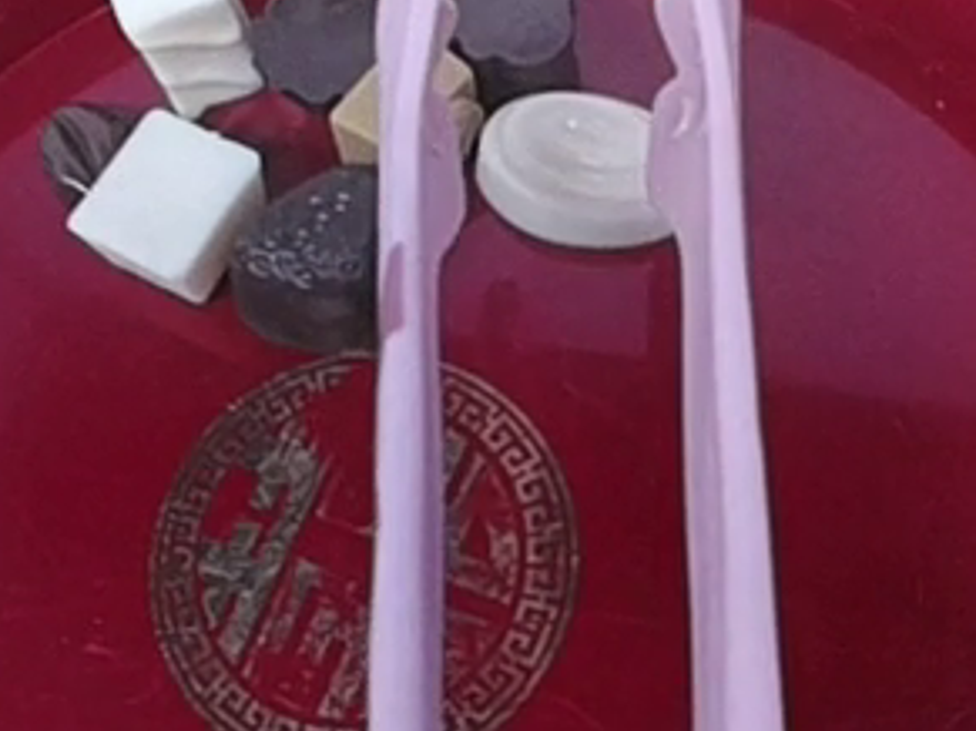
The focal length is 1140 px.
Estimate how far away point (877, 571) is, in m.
0.169
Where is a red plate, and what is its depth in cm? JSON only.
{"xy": [58, 571], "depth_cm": 17.9}
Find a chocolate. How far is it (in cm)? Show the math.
Pixel: (306, 253)
Edge pixels: (302, 350), (306, 182)
Size in pixels = sqrt((306 - 302)^2 + (350 - 182)^2) = 168 px
True size: about 2.8 cm
Depth = focal length * true size / size in pixels = 1140 * 2.8 / 168 = 19.0 cm
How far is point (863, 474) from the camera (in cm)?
17.5
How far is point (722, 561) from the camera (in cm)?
9.7
